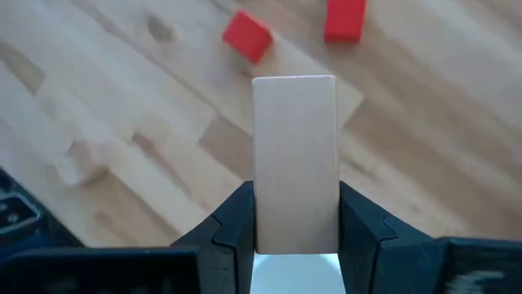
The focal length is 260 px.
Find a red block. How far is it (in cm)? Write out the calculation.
Position in the image: (247, 36)
Edge pixels: (230, 23), (266, 50)
Apparent size = sqrt((266 - 230)^2 + (50 - 23)^2) = 45 px
Real size ≈ 3.9 cm
Distance from the camera = focal length * real size / apparent size = 260 * 3.9 / 45 = 22.5 cm
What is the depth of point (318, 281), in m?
0.258
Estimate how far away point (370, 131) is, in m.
0.238
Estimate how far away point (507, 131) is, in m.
0.217
